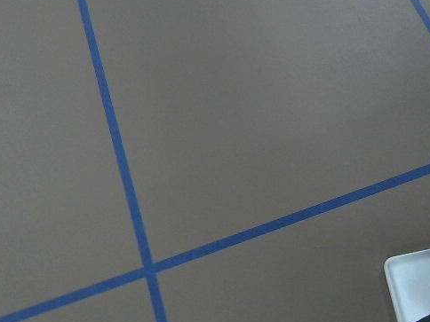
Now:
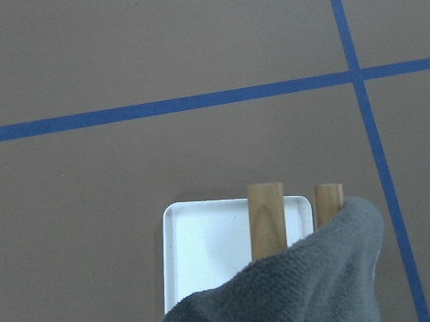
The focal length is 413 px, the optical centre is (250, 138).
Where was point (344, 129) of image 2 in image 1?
out of view
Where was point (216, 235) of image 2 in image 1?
[425, 276]
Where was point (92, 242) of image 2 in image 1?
[344, 289]
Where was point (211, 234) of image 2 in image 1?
[421, 275]
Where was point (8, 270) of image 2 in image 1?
[298, 313]
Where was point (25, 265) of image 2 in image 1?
[307, 308]
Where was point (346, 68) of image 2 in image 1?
out of view
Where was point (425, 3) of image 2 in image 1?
out of view
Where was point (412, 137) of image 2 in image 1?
out of view
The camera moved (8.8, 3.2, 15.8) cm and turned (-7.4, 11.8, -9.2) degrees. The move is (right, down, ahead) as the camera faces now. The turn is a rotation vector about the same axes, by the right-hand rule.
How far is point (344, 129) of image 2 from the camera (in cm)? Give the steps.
Match in image 1: out of view, so can't triangulate
Depth ≈ 32.7 cm
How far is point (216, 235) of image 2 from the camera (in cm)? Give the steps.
Match in image 1: (425, 276)
Lens distortion: small
With the camera's turn undone = (425, 276) rotated by (7.4, -11.8, 9.2) degrees = (310, 230)
Parallax in x = 310 − 216 = 94 px
Pixels from centre = 310 − 250 = 60 px
Depth = (focal length × move right − pixels from centre × move ahead) ÷ parallax = (413 × 8.8 − 60 × 15.8) ÷ 94 = (3634.4 − 948) ÷ 94 = 2686.4 ÷ 94 = 28.6 cm
